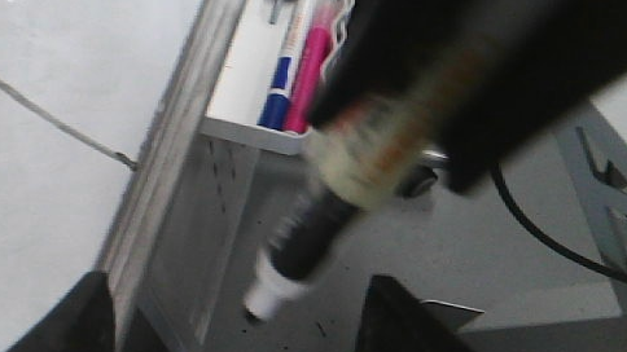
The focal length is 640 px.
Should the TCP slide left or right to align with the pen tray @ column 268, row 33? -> right
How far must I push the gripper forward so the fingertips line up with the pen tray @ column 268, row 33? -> 37.0 centimeters
